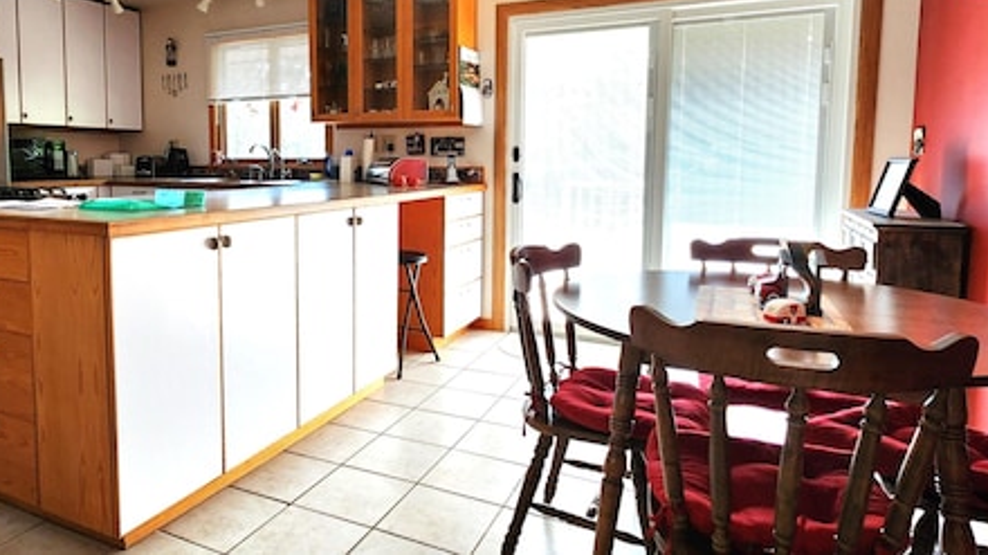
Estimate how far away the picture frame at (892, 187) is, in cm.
255.7
